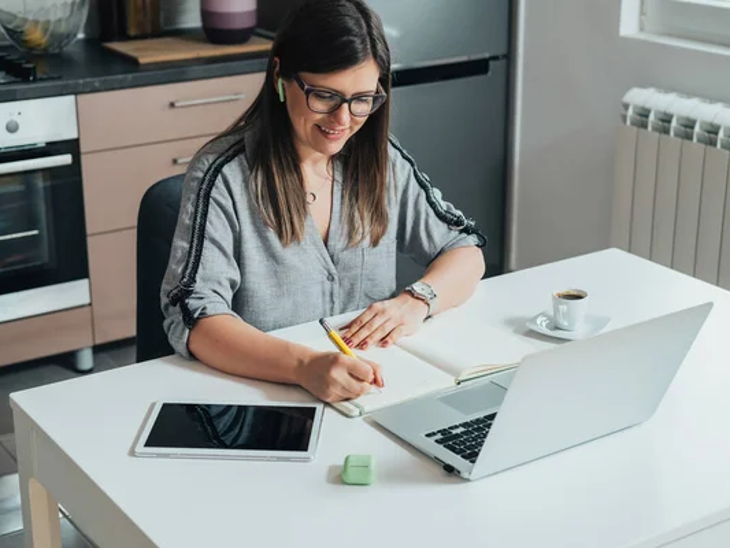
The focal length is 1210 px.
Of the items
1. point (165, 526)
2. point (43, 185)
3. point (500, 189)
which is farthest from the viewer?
point (500, 189)

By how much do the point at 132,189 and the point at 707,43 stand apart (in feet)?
5.70

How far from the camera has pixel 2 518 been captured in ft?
9.39

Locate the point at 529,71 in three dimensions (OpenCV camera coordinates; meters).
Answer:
(0.56, -0.68, 4.11)

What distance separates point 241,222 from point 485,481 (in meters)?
0.75

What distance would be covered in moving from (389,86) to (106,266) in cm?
163

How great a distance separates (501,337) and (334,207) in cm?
41

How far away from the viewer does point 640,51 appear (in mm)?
3655

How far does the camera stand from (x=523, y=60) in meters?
4.11

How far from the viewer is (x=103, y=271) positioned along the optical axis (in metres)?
3.59

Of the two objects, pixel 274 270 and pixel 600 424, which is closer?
pixel 600 424

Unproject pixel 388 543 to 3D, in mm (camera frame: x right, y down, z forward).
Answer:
(28, 322, 1448)

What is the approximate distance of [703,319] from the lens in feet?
5.58

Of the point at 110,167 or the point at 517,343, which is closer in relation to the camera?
the point at 517,343

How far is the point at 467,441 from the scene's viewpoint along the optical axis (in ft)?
5.56

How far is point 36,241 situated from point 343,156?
4.96 feet

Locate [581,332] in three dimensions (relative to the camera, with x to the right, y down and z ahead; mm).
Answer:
(370, 100, 2071)

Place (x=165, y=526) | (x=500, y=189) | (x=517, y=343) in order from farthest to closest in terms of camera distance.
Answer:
(x=500, y=189), (x=517, y=343), (x=165, y=526)

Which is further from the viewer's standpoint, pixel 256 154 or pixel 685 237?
pixel 685 237

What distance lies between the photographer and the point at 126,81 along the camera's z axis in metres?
3.41

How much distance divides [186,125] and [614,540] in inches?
93.9

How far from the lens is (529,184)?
423cm

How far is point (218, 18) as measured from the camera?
12.1ft
